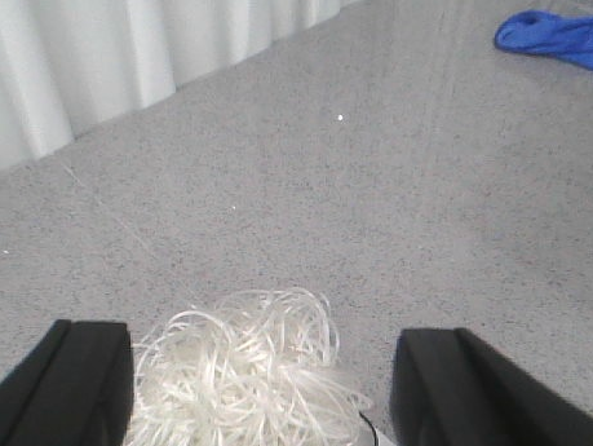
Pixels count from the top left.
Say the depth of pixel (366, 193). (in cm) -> 61.7 cm.
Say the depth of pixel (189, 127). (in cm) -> 68.7 cm.
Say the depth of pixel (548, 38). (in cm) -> 79.0 cm.
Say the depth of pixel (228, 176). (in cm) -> 63.2 cm.
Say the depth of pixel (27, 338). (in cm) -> 49.5 cm.
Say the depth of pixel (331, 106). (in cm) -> 71.8 cm.
